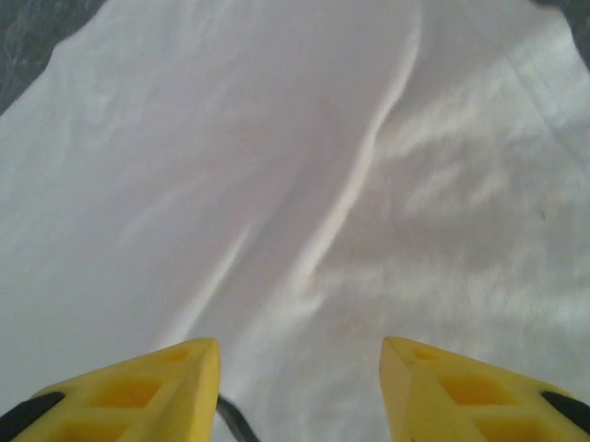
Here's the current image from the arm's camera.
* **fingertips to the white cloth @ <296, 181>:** 3.7 in
